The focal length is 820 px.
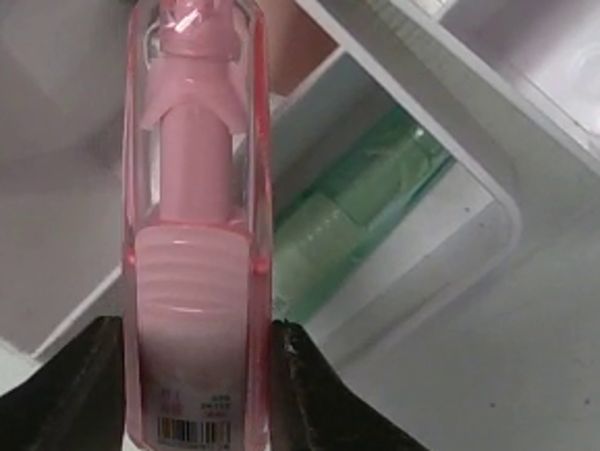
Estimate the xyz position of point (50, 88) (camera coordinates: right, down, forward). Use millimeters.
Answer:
(-60, -33, 192)

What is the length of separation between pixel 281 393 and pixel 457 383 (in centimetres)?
14.3

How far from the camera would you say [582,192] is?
0.222 m

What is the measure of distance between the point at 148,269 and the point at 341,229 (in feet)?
0.353

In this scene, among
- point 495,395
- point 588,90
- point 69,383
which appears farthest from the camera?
point 495,395

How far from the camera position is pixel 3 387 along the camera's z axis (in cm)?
28.4

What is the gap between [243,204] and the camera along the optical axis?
11.8cm

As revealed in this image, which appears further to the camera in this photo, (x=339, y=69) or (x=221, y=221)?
(x=339, y=69)

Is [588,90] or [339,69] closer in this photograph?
[339,69]

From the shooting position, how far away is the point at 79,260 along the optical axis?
205mm

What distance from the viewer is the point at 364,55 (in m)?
0.140

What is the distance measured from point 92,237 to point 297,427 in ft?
0.446

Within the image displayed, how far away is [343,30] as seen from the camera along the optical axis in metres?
0.138

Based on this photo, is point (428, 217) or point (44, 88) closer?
point (44, 88)

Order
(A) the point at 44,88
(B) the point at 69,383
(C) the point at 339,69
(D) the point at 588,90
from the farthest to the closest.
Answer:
(D) the point at 588,90
(A) the point at 44,88
(C) the point at 339,69
(B) the point at 69,383

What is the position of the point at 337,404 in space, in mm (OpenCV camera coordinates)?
(5, 22, 102)

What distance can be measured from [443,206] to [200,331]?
0.401 feet

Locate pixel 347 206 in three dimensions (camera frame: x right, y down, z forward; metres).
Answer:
(0.012, -0.005, 0.220)

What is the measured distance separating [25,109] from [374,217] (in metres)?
0.094

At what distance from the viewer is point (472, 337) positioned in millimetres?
237

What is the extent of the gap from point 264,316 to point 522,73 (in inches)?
4.81

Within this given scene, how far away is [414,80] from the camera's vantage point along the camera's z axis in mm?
158

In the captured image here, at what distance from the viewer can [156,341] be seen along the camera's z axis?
0.124 meters
